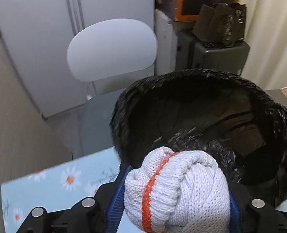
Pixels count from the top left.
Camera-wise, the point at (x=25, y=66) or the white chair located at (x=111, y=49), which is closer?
The white chair located at (x=111, y=49).
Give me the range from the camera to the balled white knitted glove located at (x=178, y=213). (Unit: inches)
2.9 inches.
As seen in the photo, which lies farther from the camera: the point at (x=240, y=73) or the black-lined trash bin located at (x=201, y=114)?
The point at (x=240, y=73).
